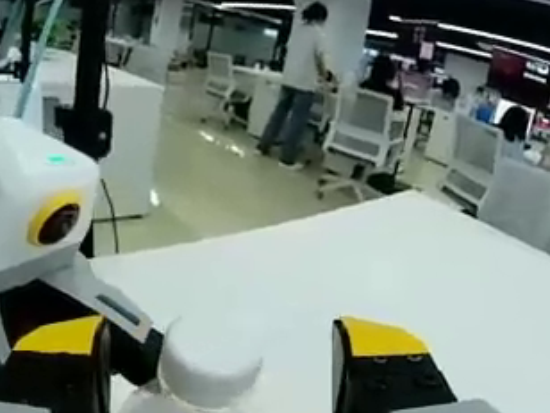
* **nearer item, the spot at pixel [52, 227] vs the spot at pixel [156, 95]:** The spot at pixel [52, 227]
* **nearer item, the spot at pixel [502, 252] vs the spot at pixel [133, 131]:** The spot at pixel [502, 252]
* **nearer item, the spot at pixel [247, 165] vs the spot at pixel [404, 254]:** The spot at pixel [404, 254]
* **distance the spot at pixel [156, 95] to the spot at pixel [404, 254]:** 1.52 meters
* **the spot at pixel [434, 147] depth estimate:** 4.90 meters
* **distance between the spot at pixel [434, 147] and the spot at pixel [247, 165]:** 2.93 meters
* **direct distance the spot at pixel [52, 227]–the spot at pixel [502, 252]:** 0.79 meters
